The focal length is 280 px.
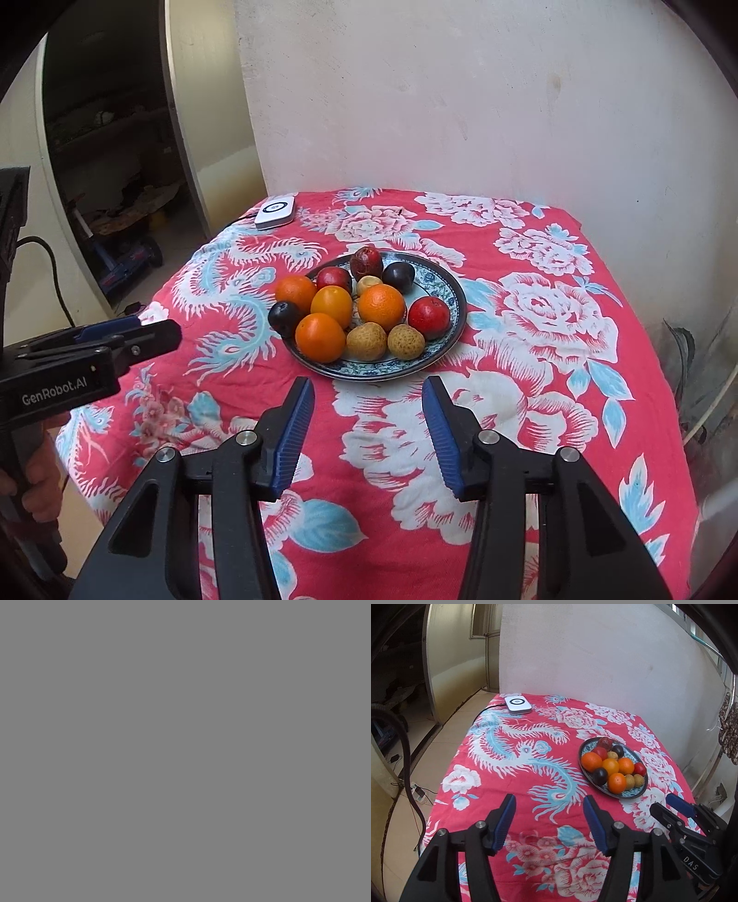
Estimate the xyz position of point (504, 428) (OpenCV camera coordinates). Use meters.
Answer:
(0.081, 0.071, 0.147)

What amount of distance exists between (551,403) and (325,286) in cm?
18.8

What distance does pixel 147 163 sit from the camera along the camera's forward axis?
2.126 meters

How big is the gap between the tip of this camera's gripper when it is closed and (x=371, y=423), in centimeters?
4.5

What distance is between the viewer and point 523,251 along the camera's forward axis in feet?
0.951

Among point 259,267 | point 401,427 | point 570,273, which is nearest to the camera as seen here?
point 401,427

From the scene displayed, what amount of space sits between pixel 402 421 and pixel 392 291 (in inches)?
3.47

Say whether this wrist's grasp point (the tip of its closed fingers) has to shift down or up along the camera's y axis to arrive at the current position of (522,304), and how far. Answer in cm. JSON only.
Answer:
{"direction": "up", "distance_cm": 4.1}

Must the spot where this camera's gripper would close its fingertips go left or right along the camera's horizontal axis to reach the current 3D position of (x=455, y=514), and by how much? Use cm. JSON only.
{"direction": "right", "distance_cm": 4.3}

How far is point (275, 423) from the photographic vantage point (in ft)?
0.277

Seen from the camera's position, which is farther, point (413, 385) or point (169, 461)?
point (413, 385)

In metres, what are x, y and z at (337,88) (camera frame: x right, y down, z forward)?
(-0.051, -0.351, 0.347)

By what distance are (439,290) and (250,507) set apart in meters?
0.215

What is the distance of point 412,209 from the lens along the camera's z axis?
39.0 centimetres

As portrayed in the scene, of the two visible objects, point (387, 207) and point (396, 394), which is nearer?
point (396, 394)

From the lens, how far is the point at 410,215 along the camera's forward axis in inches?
14.89

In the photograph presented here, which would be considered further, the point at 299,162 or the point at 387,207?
the point at 299,162

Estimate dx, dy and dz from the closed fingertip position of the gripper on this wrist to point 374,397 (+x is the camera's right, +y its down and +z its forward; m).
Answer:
(0.002, 0.019, 0.046)

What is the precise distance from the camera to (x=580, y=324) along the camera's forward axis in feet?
0.647

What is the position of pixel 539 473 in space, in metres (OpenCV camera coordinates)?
(0.050, 0.047, 0.062)

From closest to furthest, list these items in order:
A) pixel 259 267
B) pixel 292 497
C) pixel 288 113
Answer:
pixel 292 497
pixel 259 267
pixel 288 113

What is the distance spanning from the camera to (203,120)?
3.467 ft

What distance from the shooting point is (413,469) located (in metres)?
0.136

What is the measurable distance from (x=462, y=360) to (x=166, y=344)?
0.189m

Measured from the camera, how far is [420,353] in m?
0.181

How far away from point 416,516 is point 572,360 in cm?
15.7

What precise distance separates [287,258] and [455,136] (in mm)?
311
